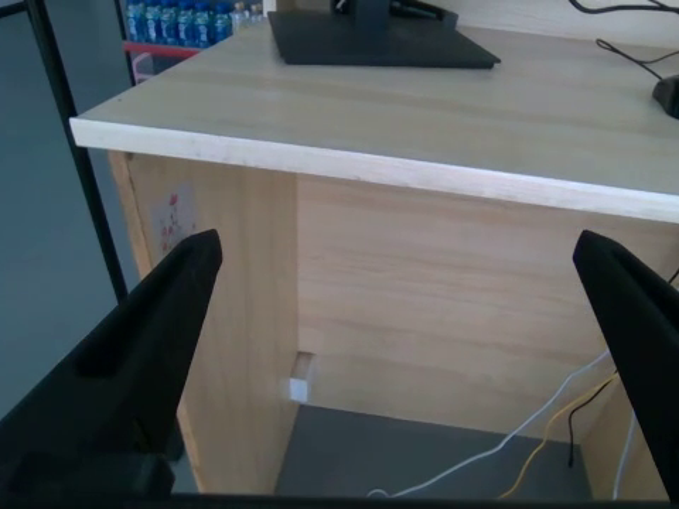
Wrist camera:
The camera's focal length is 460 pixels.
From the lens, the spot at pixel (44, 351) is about 1288 mm away.
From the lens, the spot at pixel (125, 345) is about 92 mm away.
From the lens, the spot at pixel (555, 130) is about 331 mm away.
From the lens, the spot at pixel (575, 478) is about 983 mm away.
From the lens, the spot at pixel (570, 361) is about 908 mm away.
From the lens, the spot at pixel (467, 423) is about 1075 mm away.
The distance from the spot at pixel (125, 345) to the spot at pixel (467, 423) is 1112 mm.
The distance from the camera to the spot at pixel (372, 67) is 433 mm.
